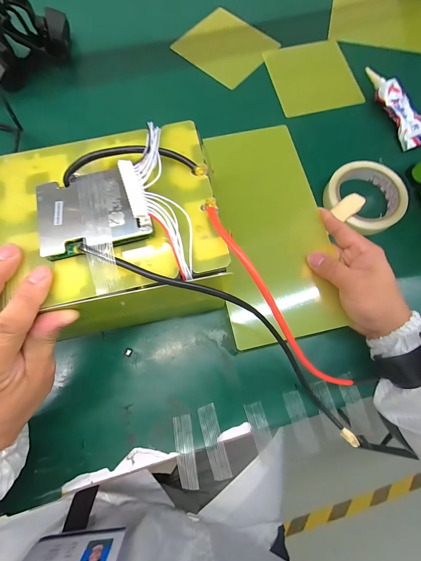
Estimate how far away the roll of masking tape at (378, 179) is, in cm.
35.8
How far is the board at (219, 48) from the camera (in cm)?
44.2
